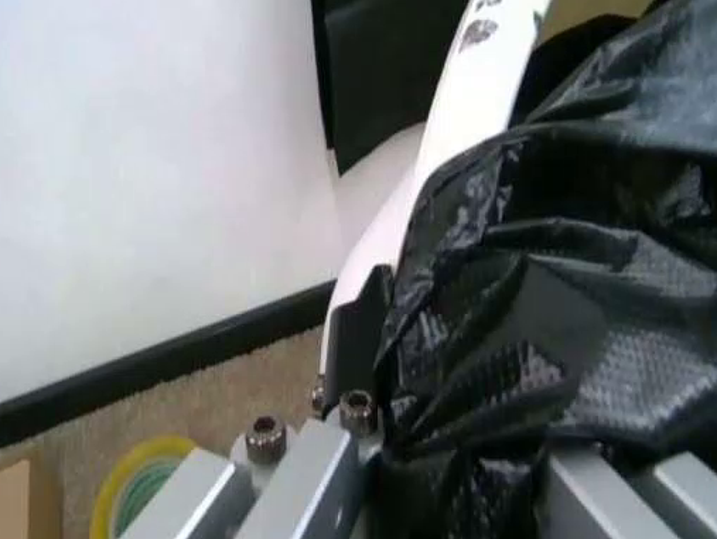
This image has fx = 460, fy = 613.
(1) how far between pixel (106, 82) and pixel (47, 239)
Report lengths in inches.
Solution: About 5.2 inches apart.
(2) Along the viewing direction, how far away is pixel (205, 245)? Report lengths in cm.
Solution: The depth is 47.6 centimeters.
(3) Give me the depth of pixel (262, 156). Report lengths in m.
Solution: I'd estimate 0.443 meters.
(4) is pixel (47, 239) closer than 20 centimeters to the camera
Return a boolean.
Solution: False
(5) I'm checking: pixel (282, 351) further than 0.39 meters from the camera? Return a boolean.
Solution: True
